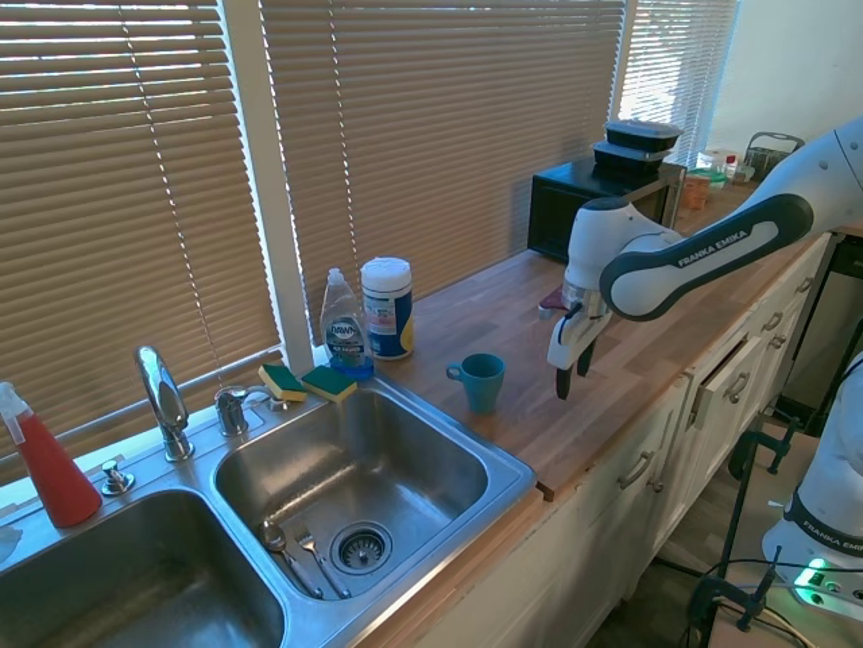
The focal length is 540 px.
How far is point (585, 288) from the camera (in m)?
0.851
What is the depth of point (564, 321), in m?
0.848
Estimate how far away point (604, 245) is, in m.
0.808
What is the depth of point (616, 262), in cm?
73.9
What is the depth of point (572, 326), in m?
0.851
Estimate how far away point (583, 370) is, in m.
1.022
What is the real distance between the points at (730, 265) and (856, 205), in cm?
14.2
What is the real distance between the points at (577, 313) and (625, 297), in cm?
14.9
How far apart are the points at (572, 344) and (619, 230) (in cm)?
18.9
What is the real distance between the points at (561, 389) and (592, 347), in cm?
10.2
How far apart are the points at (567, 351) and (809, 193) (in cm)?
37.4
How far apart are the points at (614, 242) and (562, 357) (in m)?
0.193
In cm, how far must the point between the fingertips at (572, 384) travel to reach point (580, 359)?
5.0
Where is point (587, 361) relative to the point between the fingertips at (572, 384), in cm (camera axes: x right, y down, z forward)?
2.9, -4.2, 0.6
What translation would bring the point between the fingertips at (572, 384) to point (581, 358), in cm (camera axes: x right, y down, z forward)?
2.0, -4.7, 1.1
